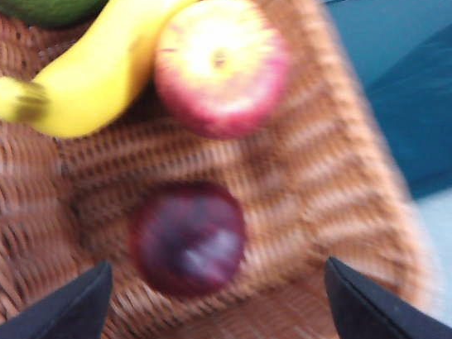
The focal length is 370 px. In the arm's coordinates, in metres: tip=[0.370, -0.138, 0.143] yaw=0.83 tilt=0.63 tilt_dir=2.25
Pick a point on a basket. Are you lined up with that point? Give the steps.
Basket: at (321, 188)
Going straight down, the gripper lands at: (211, 273)
Error right in the image ≈ 0.068 m
Error up in the image ≈ 0.049 m
Image right, in the arm's axes = (cos(yaw), sin(yaw)) = (cos(0.83), sin(0.83)) = (0.675, 0.738)
Image up, in the arm's axes = (-sin(yaw), cos(yaw)) = (-0.738, 0.675)
Move = error right * image right + error up * image up = 0.068 * (0.675, 0.738) + 0.049 * (-0.738, 0.675) = (0.010, 0.083) m
New position = tip + move = (0.370, -0.138) + (0.010, 0.083) = (0.380, -0.055) m
Length of the move = sqrt(0.010^2 + 0.083^2) = 0.084 m
Lined up (within 0.02 m)? 0.084 >= 0.02, so no
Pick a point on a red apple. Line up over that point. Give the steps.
Red apple: at (221, 64)
Going straight down, the gripper lands at: (211, 273)
Error right in the image ≈ 0.004 m
Error up in the image ≈ 0.098 m
Image right, in the arm's axes = (cos(yaw), sin(yaw)) = (cos(0.83), sin(0.83)) = (0.675, 0.738)
Image up, in the arm's axes = (-sin(yaw), cos(yaw)) = (-0.738, 0.675)
Move = error right * image right + error up * image up = 0.004 * (0.675, 0.738) + 0.098 * (-0.738, 0.675) = (-0.070, 0.069) m
New position = tip + move = (0.370, -0.138) + (-0.070, 0.069) = (0.300, -0.069) m
Length of the move = sqrt((-0.070)^2 + 0.069^2) = 0.098 m
Lined up before moving (within 0.02 m)? 0.098 >= 0.02, so no
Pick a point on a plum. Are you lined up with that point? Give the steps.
Plum: at (189, 240)
Going straight down, the gripper lands at: (211, 273)
Error right in the image ≈ -0.009 m
Error up in the image ≈ 0.015 m
Image right, in the arm's axes = (cos(yaw), sin(yaw)) = (cos(0.83), sin(0.83)) = (0.675, 0.738)
Image up, in the arm's axes = (-sin(yaw), cos(yaw)) = (-0.738, 0.675)
Move = error right * image right + error up * image up = -0.009 * (0.675, 0.738) + 0.015 * (-0.738, 0.675) = (-0.017, 0.003) m
New position = tip + move = (0.370, -0.138) + (-0.017, 0.003) = (0.353, -0.135) m
Length of the move = sqrt((-0.017)^2 + 0.003^2) = 0.017 m
Lined up (within 0.02 m)? 0.017 < 0.02, so yes
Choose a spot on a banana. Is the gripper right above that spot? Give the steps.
Banana: at (98, 73)
Going straight down, the gripper lands at: (211, 273)
Error right in the image ≈ -0.055 m
Error up in the image ≈ 0.096 m
Image right, in the arm's axes = (cos(yaw), sin(yaw)) = (cos(0.83), sin(0.83)) = (0.675, 0.738)
Image up, in the arm's axes = (-sin(yaw), cos(yaw)) = (-0.738, 0.675)
Move = error right * image right + error up * image up = -0.055 * (0.675, 0.738) + 0.096 * (-0.738, 0.675) = (-0.108, 0.024) m
New position = tip + move = (0.370, -0.138) + (-0.108, 0.024) = (0.262, -0.114) m
Length of the move = sqrt((-0.108)^2 + 0.024^2) = 0.111 m
Lined up (within 0.02 m)? 0.111 >= 0.02, so no
